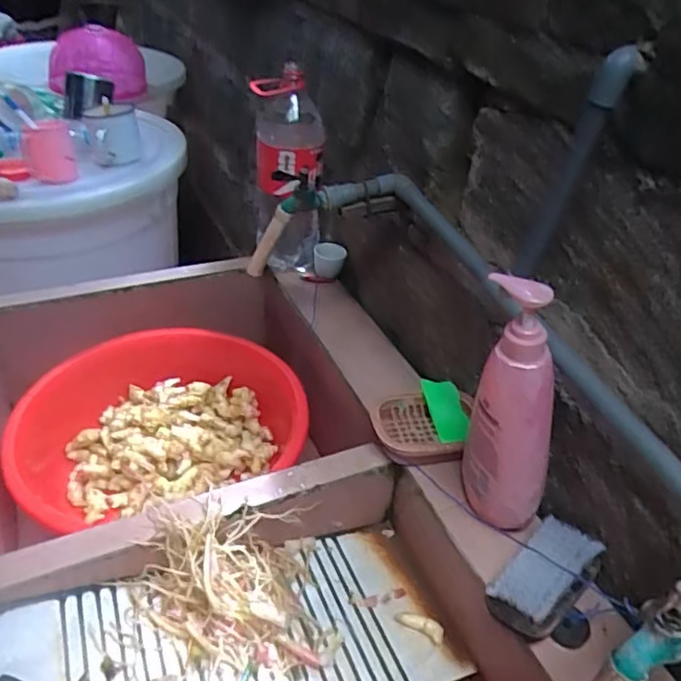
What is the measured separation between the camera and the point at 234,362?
103.2 centimetres

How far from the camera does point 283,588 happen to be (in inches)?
25.19

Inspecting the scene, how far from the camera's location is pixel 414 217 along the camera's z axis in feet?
2.800

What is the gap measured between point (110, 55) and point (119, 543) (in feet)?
6.183

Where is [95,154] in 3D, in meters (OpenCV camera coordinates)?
(-0.579, -0.439, 1.385)

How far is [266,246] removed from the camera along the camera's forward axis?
78.8 cm

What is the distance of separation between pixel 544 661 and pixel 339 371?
47.2cm

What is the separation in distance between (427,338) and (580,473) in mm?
292

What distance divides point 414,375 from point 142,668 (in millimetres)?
477

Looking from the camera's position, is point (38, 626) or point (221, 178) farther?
point (221, 178)

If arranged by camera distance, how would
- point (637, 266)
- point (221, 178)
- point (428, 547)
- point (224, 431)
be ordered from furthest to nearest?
point (221, 178) → point (224, 431) → point (428, 547) → point (637, 266)

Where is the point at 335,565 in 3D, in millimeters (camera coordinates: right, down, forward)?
(-6, 264, 693)

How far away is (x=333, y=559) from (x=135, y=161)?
1.107 m

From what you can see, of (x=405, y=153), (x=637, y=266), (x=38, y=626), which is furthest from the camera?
(x=405, y=153)

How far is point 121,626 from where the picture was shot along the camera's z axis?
56.8cm

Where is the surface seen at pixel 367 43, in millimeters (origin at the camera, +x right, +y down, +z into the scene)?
(48, -522, 1029)

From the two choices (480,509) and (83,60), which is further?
(83,60)

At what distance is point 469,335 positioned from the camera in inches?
29.09

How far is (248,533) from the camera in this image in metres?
0.652

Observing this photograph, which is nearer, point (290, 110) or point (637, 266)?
point (637, 266)

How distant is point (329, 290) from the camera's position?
1057 millimetres

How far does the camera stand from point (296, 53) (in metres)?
1.314

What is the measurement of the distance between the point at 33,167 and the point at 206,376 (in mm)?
651
